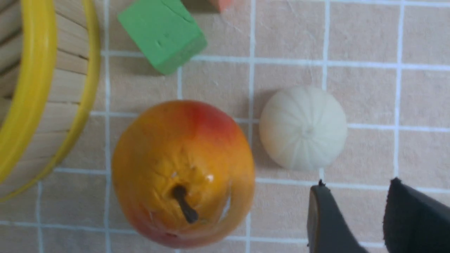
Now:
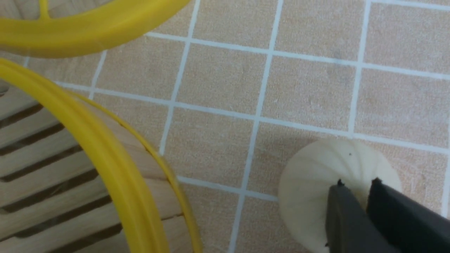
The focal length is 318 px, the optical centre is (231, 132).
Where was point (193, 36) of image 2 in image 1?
out of view
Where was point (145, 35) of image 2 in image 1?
out of view
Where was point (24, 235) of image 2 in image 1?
out of view
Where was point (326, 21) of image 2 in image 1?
out of view
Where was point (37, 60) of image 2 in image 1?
out of view
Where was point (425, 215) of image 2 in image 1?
on the gripper
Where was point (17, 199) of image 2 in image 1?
out of view
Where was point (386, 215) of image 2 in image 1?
on the gripper
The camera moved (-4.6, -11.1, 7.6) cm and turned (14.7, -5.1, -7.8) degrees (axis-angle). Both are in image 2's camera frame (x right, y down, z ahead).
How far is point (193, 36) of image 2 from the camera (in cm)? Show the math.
In image 1: out of view, so can't triangulate
Estimated depth ≈ 19.2 cm
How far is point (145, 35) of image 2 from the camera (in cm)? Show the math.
In image 1: out of view, so can't triangulate
Estimated depth ≈ 19.4 cm
